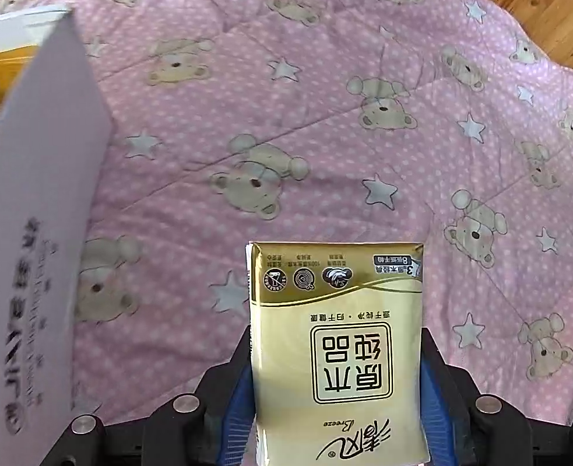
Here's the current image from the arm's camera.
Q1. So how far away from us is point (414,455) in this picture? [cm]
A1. 9.0

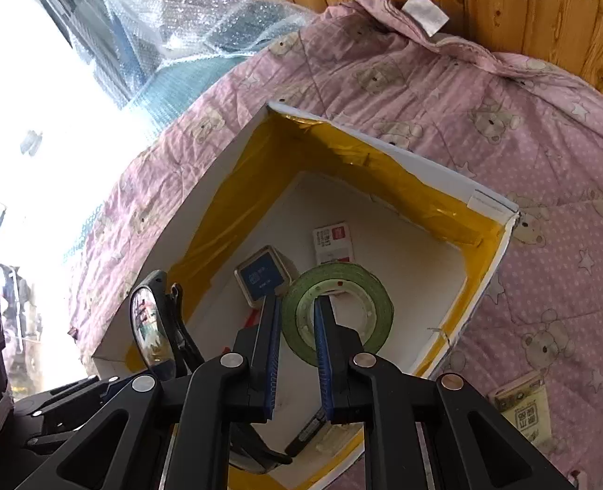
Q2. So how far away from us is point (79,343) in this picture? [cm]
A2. 40.0

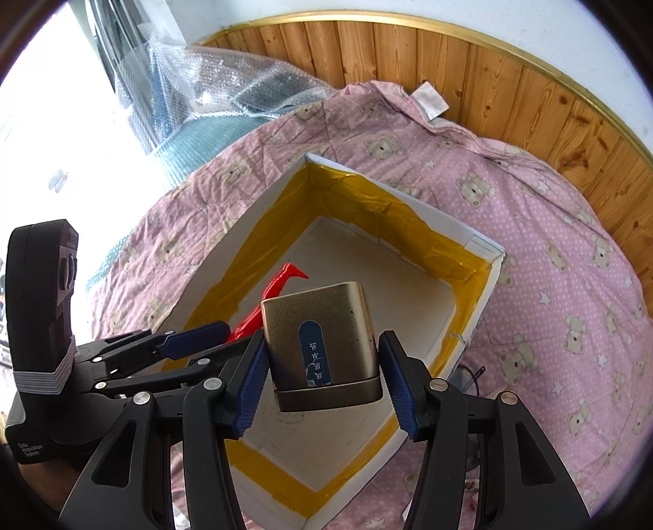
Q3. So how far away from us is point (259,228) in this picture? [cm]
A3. 25.7

